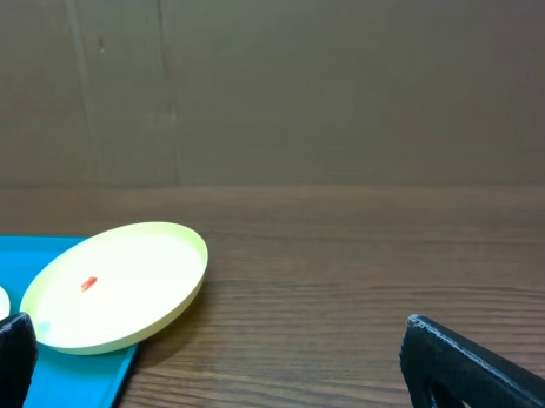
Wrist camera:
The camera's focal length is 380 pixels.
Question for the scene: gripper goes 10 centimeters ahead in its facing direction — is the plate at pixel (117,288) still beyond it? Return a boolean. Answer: True
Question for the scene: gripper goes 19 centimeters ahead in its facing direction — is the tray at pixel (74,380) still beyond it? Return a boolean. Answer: False
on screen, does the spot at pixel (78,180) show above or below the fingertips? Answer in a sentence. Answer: In the picture, the spot at pixel (78,180) is above the fingertips.
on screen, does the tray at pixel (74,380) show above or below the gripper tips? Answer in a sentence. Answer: The tray at pixel (74,380) appears below the gripper tips in the 2D image.
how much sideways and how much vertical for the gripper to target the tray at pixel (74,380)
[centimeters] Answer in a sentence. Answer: Correction is 11.4 centimeters to the left and 18.9 centimeters down.
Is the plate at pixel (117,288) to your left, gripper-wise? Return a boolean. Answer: True
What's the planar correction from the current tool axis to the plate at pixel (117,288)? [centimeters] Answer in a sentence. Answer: To line the gripper up with the plate at pixel (117,288) in its own frame, it should move 10.4 centimeters to the left and 18.0 centimeters down.
